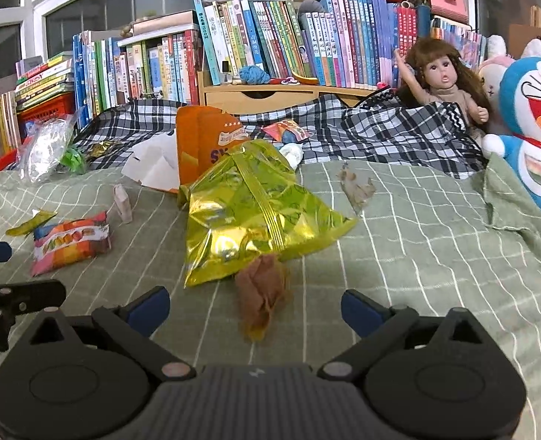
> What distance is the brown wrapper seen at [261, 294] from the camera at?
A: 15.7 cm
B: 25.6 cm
A: 15.7 cm
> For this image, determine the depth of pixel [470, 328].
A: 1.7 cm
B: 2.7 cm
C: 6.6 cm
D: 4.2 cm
C: 6.6 cm
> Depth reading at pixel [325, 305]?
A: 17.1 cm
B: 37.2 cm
A: 17.1 cm
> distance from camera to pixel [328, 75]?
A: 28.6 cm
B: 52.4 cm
B: 52.4 cm
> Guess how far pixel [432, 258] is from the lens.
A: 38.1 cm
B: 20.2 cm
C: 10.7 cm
B: 20.2 cm
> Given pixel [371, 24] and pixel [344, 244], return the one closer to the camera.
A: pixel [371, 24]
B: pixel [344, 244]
B: pixel [344, 244]
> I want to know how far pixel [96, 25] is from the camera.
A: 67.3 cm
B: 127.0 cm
A: 67.3 cm
